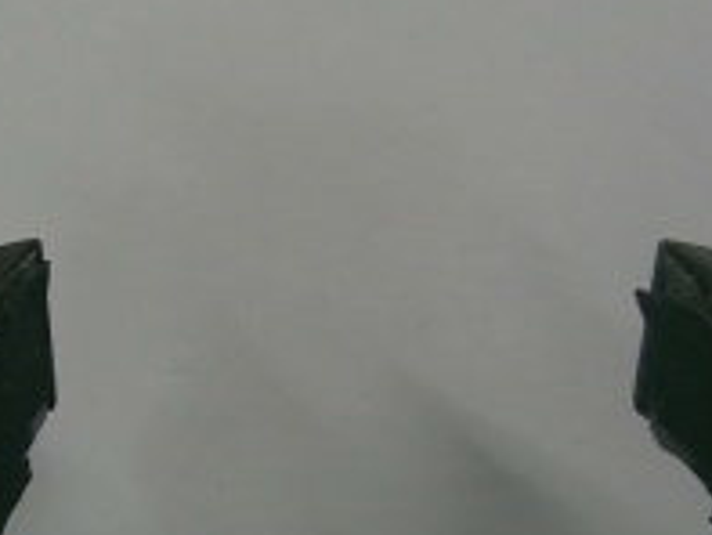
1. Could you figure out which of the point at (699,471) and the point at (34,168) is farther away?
The point at (34,168).
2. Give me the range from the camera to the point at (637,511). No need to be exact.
133 millimetres.
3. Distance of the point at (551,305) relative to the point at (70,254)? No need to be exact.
89 millimetres.
